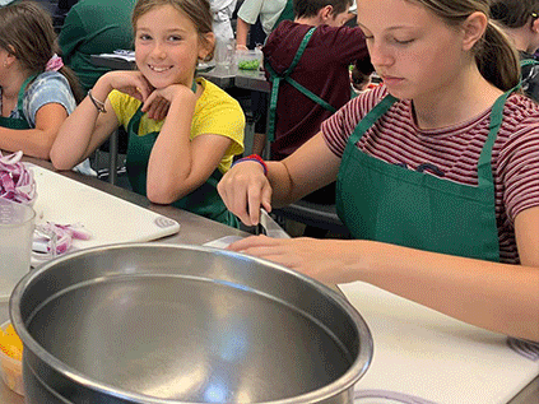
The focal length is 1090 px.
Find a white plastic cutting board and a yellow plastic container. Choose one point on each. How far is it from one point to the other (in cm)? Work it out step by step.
White plastic cutting board: at (65, 208), depth: about 173.2 cm
Yellow plastic container: at (9, 366), depth: about 122.7 cm
Offset in the image plane: about 12.4 cm
Depth offset = 173.2 - 122.7 = 50.5 cm
Straight-line distance = sqrt(offset in the image plane^2 + depth offset^2) = sqrt(12.4^2 + 50.5^2) = 52.0 cm
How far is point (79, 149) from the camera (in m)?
2.030
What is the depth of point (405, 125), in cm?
172.6
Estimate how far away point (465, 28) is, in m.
1.613
